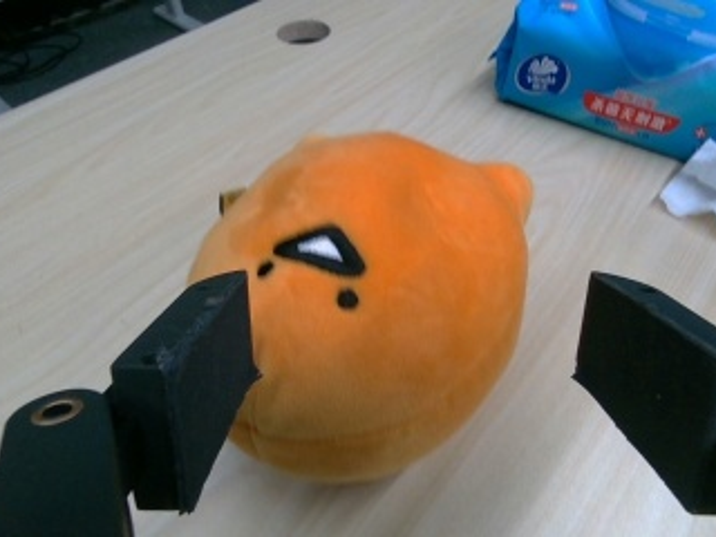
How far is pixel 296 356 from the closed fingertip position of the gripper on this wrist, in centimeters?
3.9

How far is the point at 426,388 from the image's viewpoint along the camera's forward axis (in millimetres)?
142

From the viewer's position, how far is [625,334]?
0.09 m

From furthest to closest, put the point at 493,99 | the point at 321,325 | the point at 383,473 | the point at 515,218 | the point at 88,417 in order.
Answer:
the point at 493,99
the point at 515,218
the point at 383,473
the point at 321,325
the point at 88,417

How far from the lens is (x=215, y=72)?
0.41 metres

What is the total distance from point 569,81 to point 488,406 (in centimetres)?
23.1

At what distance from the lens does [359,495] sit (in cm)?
19.6

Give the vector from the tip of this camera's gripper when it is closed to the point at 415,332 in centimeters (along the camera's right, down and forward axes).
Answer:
(0.3, 1.1, 2.5)

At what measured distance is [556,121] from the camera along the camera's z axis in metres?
0.35

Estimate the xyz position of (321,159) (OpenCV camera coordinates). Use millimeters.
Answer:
(-13, -37, 167)

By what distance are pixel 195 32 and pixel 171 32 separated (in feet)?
5.58

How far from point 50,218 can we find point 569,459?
0.32m

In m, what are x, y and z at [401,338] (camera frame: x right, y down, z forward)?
(0.012, 0.020, 0.137)

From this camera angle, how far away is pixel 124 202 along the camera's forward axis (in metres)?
0.31

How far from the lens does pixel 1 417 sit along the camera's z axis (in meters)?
0.23

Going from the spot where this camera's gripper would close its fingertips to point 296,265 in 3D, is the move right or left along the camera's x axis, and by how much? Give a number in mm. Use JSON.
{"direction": "left", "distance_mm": 31}

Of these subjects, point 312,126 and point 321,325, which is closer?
point 321,325

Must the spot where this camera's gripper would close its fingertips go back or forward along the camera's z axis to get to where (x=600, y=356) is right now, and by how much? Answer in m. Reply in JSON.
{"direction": "back", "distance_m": 0.018}

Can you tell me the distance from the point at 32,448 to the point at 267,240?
0.10 metres

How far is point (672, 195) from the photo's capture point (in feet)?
0.95

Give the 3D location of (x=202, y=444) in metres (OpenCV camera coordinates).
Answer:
(-0.024, 0.028, 0.077)

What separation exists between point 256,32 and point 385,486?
416mm

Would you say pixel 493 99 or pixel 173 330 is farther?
pixel 493 99

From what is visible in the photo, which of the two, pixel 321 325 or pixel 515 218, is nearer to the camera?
pixel 321 325

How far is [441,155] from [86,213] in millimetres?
238

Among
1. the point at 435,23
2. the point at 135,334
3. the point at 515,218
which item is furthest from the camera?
the point at 435,23

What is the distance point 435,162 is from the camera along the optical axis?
0.579 ft
